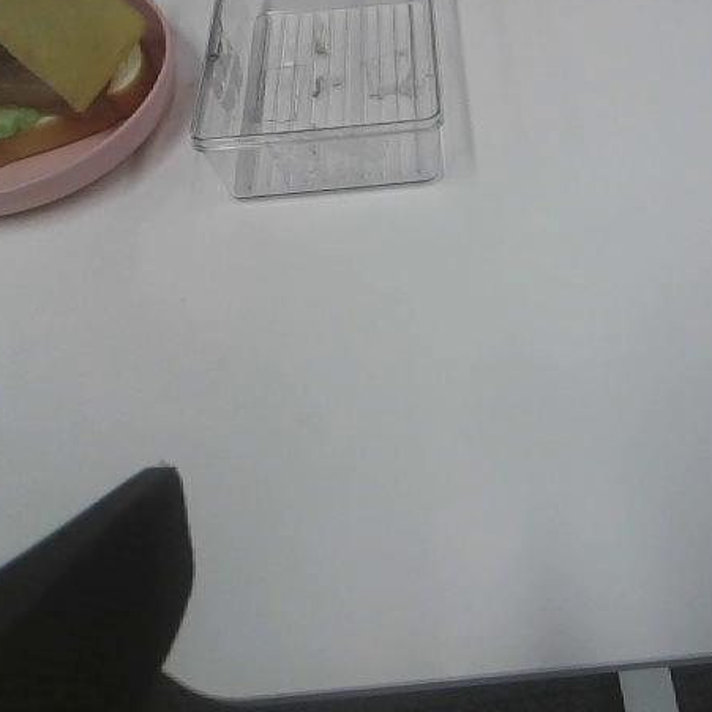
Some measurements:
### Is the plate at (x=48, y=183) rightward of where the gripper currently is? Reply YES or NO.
NO

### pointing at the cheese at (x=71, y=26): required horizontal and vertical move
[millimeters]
213 millimetres to the left, 59 millimetres up

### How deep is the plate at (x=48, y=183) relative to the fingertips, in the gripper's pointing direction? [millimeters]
about 333 millimetres

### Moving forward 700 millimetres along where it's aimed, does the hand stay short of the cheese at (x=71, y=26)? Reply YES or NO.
NO

